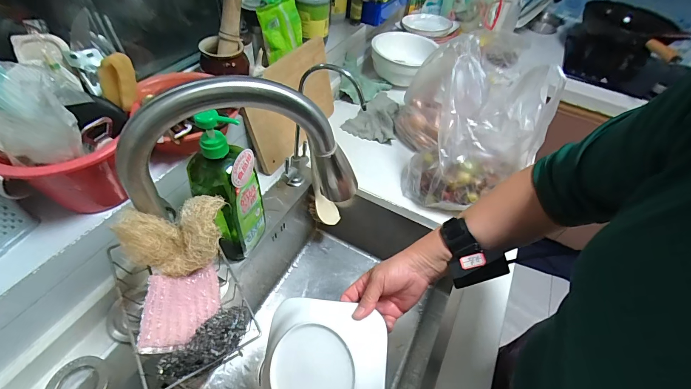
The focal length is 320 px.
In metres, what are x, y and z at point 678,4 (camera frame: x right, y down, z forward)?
(1.340, -0.765, 1.303)

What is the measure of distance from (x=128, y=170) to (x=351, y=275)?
59.3cm

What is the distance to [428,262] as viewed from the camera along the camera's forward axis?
1.472 ft

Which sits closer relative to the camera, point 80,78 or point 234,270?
point 80,78

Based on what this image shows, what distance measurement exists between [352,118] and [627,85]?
48.61 inches

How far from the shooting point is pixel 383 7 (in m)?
1.008

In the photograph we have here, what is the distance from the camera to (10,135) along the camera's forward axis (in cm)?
32.9

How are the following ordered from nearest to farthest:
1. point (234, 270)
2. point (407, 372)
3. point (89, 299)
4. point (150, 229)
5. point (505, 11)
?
1. point (150, 229)
2. point (89, 299)
3. point (234, 270)
4. point (407, 372)
5. point (505, 11)

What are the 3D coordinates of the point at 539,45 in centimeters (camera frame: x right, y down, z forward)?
(77.1, -59.2, 128.7)

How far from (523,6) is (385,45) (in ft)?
2.311

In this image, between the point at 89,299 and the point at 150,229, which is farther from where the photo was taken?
the point at 89,299

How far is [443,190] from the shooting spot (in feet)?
2.185

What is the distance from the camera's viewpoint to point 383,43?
101.5 centimetres

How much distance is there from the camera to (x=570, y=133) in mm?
1079

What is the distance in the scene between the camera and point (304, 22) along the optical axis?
2.562 feet

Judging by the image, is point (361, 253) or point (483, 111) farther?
point (361, 253)

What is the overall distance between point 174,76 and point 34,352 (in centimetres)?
46.2

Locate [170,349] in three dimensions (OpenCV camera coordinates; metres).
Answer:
(-0.176, 0.155, 0.325)

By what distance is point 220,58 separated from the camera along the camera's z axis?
59.8cm

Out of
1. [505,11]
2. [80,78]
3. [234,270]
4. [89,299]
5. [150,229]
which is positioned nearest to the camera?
[150,229]

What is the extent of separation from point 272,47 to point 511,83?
2.630ft

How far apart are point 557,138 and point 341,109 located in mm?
741

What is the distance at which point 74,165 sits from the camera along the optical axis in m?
0.367
